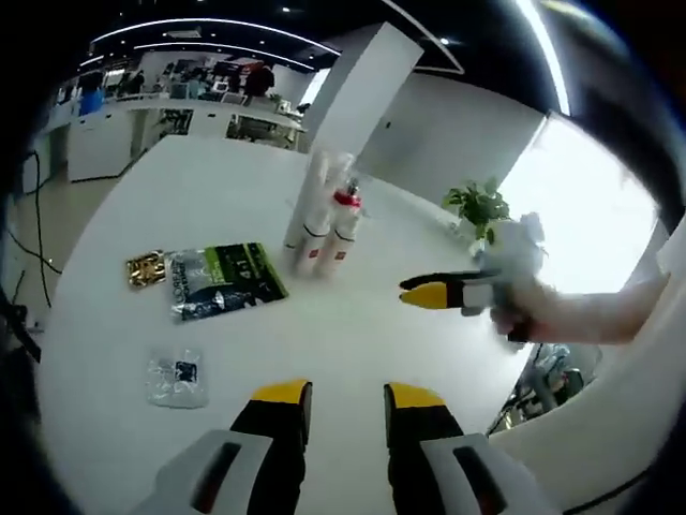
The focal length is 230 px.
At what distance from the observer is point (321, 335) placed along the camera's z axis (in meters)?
0.280

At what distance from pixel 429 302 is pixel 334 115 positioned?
2765 mm

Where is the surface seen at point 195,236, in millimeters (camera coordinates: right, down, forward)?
(-242, -68, 291)

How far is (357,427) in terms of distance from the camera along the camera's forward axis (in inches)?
8.14

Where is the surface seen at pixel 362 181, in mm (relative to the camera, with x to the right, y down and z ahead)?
(59, -457, 990)

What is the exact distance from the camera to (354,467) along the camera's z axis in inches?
6.68

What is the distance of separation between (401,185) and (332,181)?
302.3cm

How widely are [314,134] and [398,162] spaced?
4.266ft

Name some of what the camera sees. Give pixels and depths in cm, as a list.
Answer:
- table (355, 322): 32.4 cm

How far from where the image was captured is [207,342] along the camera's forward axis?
19.9 cm

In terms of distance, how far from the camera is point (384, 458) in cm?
18.8

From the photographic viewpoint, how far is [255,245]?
0.340 m

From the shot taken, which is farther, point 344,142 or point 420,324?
point 344,142

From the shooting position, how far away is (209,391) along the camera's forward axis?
0.542 feet

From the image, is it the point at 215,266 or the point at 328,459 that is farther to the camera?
the point at 215,266

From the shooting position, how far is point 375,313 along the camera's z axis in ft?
1.172

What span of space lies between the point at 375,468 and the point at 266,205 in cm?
49.6

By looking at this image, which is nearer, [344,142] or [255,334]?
[255,334]
